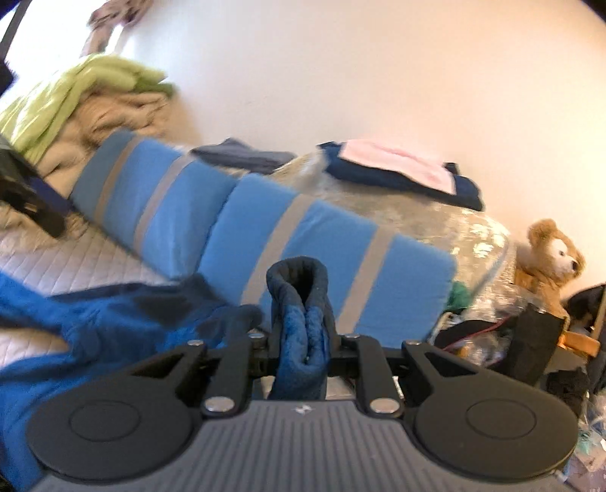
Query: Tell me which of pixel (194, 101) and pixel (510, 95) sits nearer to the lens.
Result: pixel (510, 95)
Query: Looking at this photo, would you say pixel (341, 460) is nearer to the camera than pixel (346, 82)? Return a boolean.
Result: true
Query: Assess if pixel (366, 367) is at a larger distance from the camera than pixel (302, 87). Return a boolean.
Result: false
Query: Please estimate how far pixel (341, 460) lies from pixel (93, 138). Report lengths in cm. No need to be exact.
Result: 114 cm
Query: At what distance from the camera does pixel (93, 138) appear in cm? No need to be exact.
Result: 74 cm
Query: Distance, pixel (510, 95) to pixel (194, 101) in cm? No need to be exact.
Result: 127 cm
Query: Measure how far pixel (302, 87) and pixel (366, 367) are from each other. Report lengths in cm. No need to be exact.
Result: 104 cm
